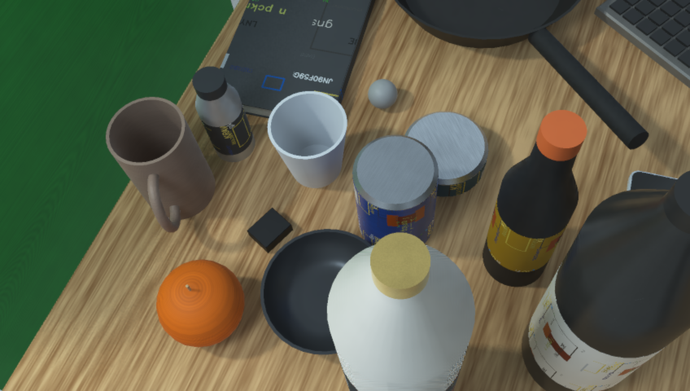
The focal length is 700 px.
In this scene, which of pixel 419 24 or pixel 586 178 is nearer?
pixel 586 178

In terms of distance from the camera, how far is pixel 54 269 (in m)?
1.115

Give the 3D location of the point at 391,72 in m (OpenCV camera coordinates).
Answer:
(0.052, -0.136, 0.779)

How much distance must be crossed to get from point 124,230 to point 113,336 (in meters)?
0.111

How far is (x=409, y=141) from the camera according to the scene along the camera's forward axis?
24.03 inches

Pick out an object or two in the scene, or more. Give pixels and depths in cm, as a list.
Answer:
- block (270, 230): 68.8 cm
- bottle (223, 115): 66.7 cm
- can (395, 188): 59.1 cm

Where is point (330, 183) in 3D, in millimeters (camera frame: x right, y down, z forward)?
(-15, -12, 722)

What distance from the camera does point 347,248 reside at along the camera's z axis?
670 millimetres

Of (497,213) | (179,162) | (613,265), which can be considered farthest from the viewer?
(179,162)

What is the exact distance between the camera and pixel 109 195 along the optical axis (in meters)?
1.196

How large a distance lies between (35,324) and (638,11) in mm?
976

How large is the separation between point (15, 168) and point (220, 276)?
1.621ft

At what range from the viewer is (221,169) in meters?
0.739

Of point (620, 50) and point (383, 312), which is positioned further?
point (620, 50)

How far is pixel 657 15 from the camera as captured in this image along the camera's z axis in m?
0.767

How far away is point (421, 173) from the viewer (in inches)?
23.43

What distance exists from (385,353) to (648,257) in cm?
15.3

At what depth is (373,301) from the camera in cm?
37.0
